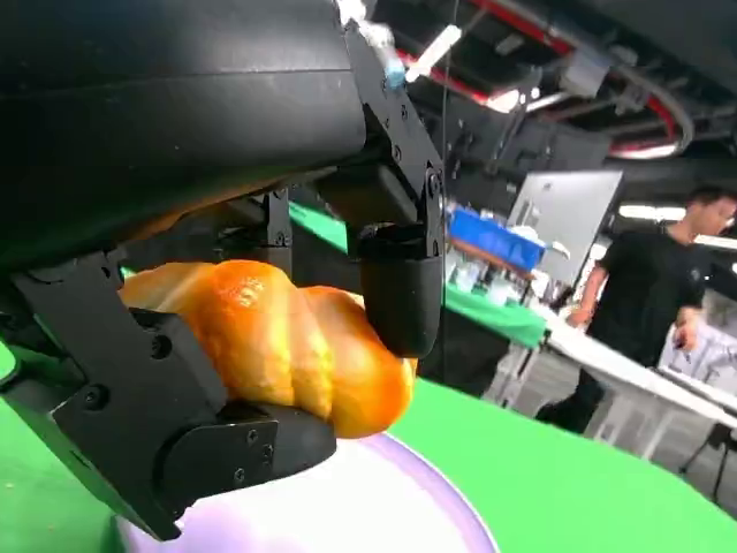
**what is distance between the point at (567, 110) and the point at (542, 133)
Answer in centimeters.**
Close to 427.1 centimeters.

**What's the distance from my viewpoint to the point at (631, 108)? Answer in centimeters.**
The depth is 492.8 centimeters.

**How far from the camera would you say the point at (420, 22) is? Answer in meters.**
5.260 meters or so.

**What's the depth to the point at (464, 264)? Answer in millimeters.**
Depth: 1063 millimeters.

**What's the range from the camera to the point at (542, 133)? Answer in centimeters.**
Roughly 238.2 centimeters.

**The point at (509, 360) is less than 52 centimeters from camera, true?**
No

